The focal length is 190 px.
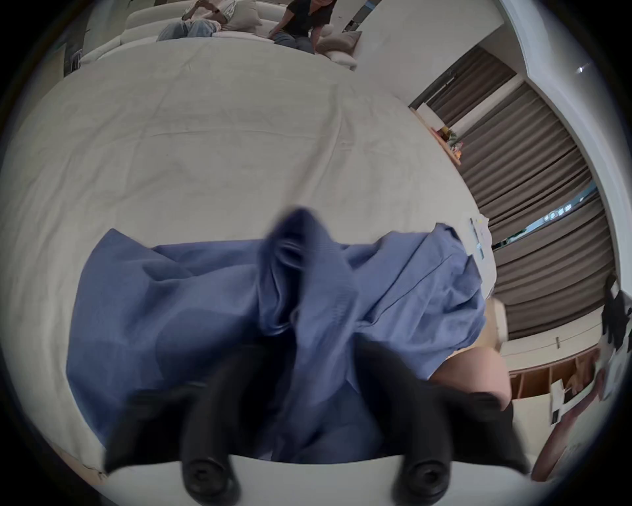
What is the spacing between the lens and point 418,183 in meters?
0.319

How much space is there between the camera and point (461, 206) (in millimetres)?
474

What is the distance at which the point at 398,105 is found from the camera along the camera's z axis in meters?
0.638

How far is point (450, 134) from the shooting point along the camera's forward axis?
54.68 inches

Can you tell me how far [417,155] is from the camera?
39.7cm

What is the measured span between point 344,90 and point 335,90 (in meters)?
0.054

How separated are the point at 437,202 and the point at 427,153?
25.9cm

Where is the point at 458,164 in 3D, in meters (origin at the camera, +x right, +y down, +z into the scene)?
(1.431, -0.898, 1.378)

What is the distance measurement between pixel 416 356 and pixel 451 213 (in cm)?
40.3

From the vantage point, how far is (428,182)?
35.7 centimetres

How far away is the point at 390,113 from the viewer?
1.499 ft

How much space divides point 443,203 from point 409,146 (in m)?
0.170

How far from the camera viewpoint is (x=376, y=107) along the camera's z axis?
1.337 feet

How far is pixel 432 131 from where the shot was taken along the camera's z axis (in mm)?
1295

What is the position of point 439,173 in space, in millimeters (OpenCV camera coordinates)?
(376, -243, 454)

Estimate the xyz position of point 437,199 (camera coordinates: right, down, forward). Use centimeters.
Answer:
(27.2, -12.1, 35.1)
